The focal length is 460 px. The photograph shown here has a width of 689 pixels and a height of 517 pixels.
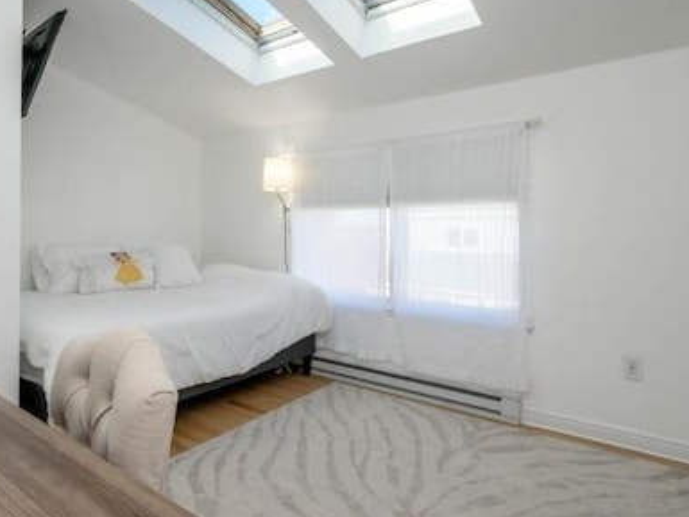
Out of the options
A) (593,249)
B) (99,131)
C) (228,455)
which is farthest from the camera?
(99,131)

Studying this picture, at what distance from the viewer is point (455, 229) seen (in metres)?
2.95

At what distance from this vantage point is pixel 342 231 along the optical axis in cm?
338

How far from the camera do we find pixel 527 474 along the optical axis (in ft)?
7.27

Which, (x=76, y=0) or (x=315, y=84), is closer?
(x=76, y=0)

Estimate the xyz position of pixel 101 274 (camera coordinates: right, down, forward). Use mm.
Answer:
(-1678, 110, 2964)

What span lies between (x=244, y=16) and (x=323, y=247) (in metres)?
1.70

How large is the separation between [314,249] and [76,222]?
187cm

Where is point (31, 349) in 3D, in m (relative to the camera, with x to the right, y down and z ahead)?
(-1.45, 0.42, 1.97)

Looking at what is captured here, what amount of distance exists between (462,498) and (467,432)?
65 cm

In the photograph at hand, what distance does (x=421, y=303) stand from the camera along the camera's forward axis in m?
3.09

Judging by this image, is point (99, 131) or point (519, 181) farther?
point (99, 131)

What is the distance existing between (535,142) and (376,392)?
6.08ft

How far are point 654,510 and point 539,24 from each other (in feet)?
7.06

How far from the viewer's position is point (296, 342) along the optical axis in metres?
3.24

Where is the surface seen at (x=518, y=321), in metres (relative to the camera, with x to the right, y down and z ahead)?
(0.97, 0.35, 2.79)

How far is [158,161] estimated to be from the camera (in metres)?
3.88

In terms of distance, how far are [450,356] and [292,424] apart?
109 cm

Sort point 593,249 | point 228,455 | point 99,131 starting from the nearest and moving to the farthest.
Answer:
point 228,455
point 593,249
point 99,131

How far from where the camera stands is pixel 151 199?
12.7ft

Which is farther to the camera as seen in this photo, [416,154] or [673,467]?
[416,154]

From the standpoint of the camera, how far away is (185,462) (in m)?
2.11

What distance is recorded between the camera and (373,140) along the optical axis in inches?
127
